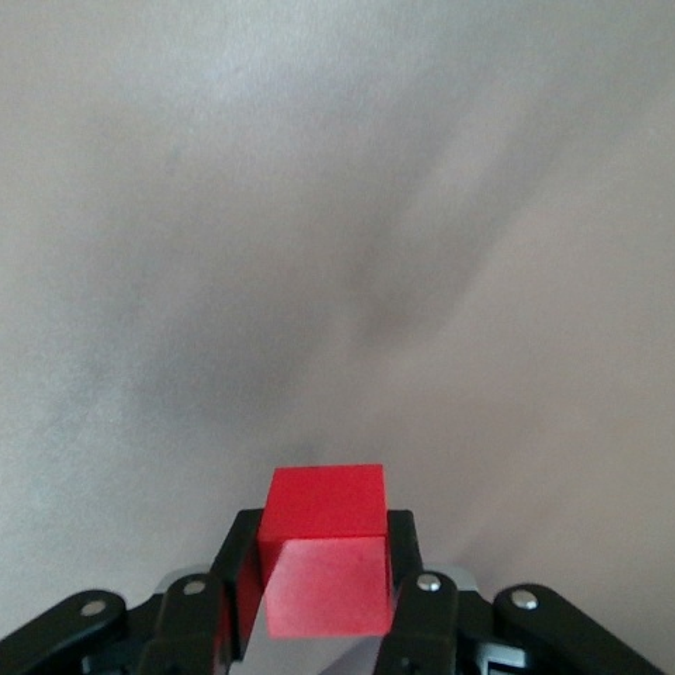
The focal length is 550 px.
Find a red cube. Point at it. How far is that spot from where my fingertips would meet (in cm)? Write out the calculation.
Where the fingertips would meet: at (324, 538), depth: about 16.4 cm
Red cube: at (324, 549), depth: about 14.2 cm
Forward = object depth - fingertip depth = 14.2 - 16.4 = -2.2 cm
Right of the fingertips: about 0.1 cm
Down from the fingertips: about -0.5 cm
Distance = sqrt(forward^2 + right^2 + down^2) = sqrt((-2.2)^2 + 0.1^2 + (-0.5)^2) = 2.3 cm
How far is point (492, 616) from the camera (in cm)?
11.0
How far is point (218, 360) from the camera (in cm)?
23.8
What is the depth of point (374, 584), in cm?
14.4
